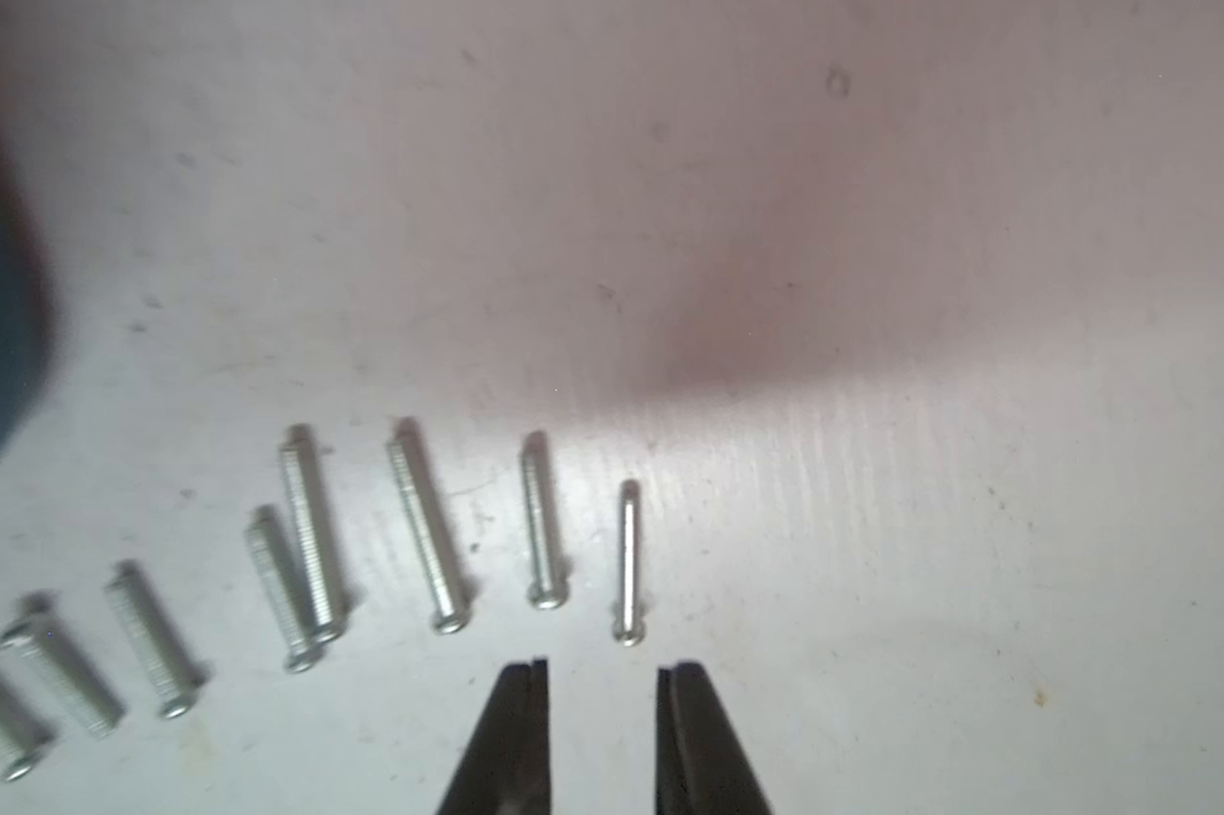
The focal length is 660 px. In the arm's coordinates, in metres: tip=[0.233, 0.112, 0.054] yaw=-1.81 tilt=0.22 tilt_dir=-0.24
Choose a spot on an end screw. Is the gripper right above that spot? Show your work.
End screw: at (629, 556)
Where the gripper would land: (629, 506)
Error right in the image ≈ 0.000 m
Error up in the image ≈ -0.011 m
Image right, in the arm's axes = (cos(yaw), sin(yaw)) = (cos(-1.81), sin(-1.81)) = (-0.237, -0.972)
Image up, in the arm's axes = (-sin(yaw), cos(yaw)) = (0.972, -0.237)
Move = error right × image right + error up × image up = 0.000 × (-0.237, -0.972) + (-0.011) × (0.972, -0.237) = (-0.011, 0.003) m
New position = tip + move = (0.233, 0.112) + (-0.011, 0.003) = (0.222, 0.115) m
Length of the move = √((-0.011)² + 0.003²) = 0.011 m
Lined up (within 0.02 m)? 0.011 < 0.02, so yes
